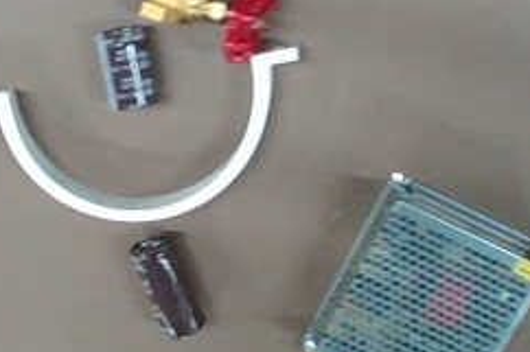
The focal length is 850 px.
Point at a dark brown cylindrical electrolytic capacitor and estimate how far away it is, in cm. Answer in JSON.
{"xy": [156, 263], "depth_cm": 51.9}
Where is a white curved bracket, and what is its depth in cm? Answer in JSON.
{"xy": [104, 206], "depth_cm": 51.5}
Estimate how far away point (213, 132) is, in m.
0.522
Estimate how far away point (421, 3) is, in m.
0.500
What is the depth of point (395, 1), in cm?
50.1
